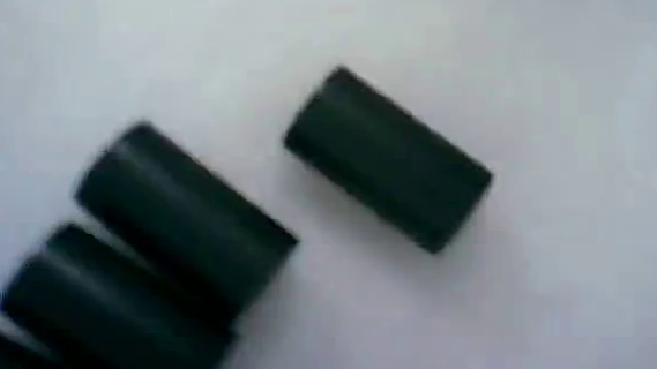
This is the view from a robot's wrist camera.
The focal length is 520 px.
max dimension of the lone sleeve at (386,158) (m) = 0.071
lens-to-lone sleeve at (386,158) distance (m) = 0.189
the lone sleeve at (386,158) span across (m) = 0.038
